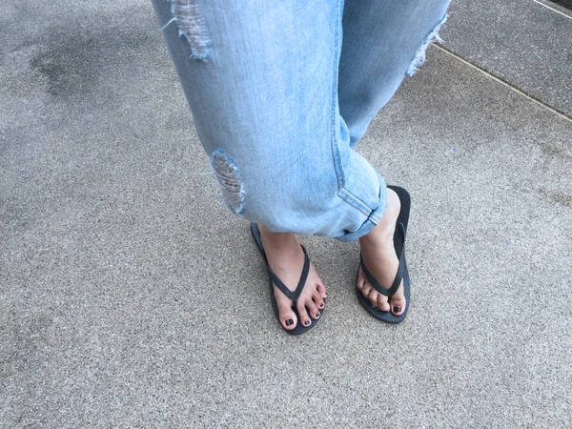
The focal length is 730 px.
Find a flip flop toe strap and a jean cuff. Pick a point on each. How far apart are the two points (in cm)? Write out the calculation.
Flip flop toe strap: at (398, 274), depth: about 117.7 cm
Jean cuff: at (371, 217), depth: about 100.7 cm
Difference across the image: about 11.1 cm
Depth difference = 117.7 - 100.7 = 17.0 cm
Straight-line distance = sqrt(difference across the image^2 + depth difference^2) = sqrt(11.1^2 + 17.0^2) = 20.3 cm
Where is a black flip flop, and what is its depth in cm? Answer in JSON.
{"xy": [400, 268], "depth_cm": 118.8}
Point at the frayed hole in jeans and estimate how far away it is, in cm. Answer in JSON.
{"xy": [229, 181], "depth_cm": 86.1}
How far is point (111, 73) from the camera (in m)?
1.577
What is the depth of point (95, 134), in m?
1.441
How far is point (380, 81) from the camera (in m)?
0.990
